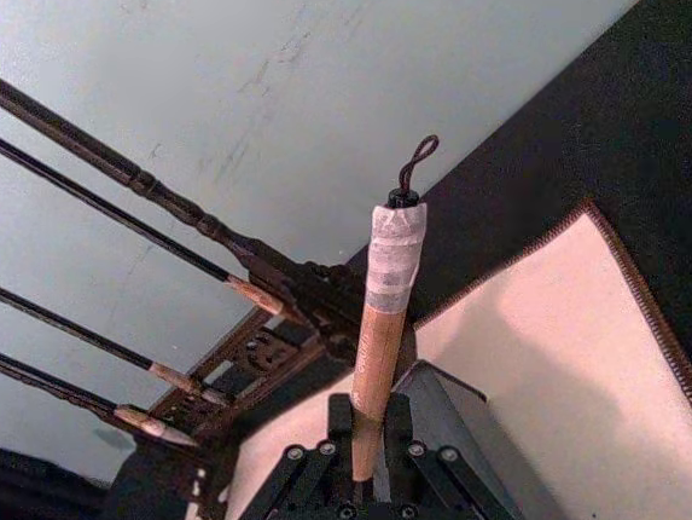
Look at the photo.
Q: Point [623, 159] or point [633, 351]: which one is nearer the camera? Reply in plain English.
A: That would be point [633, 351].
Q: How distant is point [323, 50] from point [451, 86]? No need to be exact. Reply in plain English.
A: Close to 11 cm.
Q: depth from camera for point [100, 80]
No need to be exact. Reply in plain English.
A: That's 40 cm.
Q: Along the viewing direction, how far away is point [453, 115]? No need to be exact. Reply in plain English.
A: Point [453, 115] sits about 40 cm away.
Q: I'd like to know the distance between point [623, 159] and point [453, 115]. No need to be exact. Reply in plain English.
A: Close to 16 cm.
Q: How far is point [489, 71] from point [100, 80]? No need to be exact. Reply in plain English.
A: They're about 32 cm apart.
